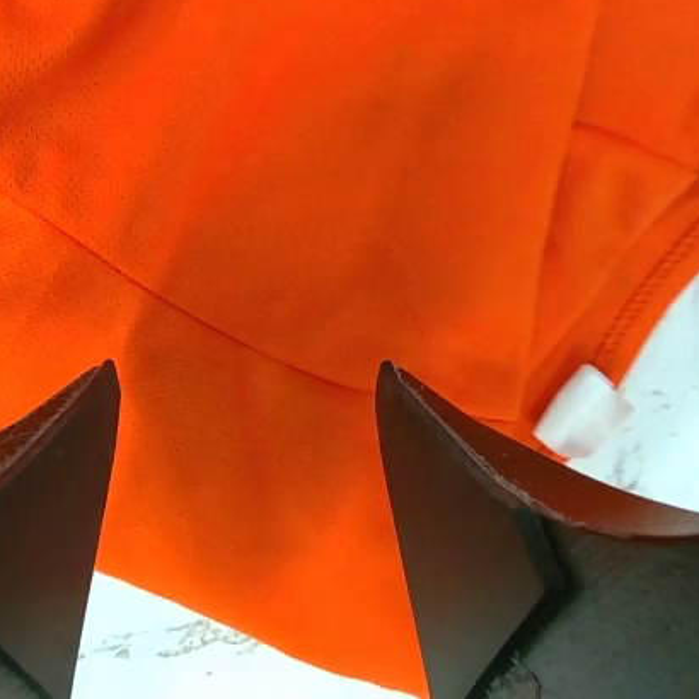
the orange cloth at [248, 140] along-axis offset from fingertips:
53 mm.
